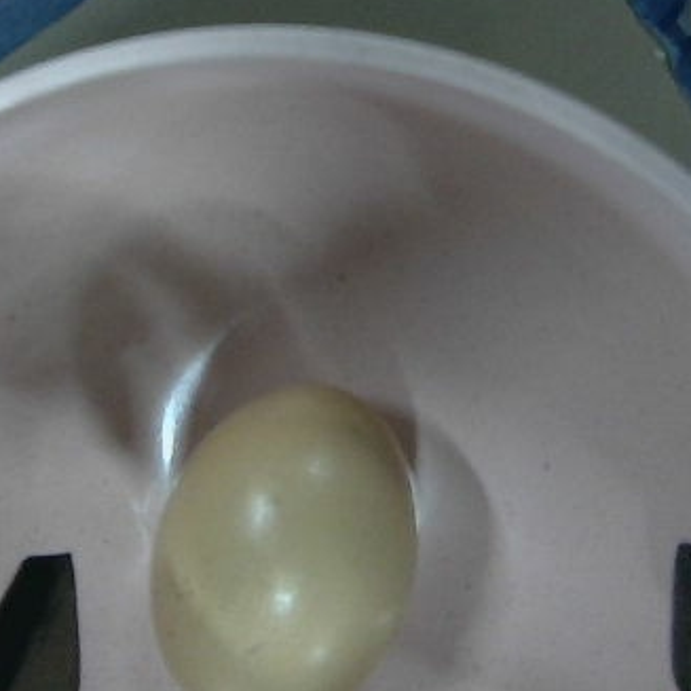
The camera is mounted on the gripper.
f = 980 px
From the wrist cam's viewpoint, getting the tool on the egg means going up.
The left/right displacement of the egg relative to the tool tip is 1.3 cm to the left.
